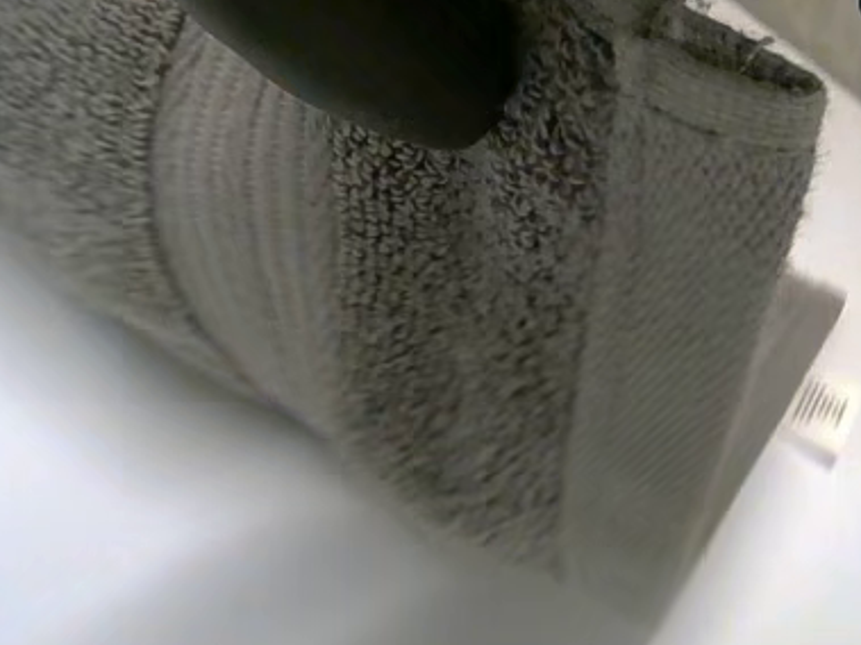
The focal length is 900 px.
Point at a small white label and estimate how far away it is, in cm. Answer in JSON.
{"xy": [825, 414], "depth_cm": 34.2}
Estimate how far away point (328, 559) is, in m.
0.21
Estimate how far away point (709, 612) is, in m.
0.25
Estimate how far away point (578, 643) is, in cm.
22.8
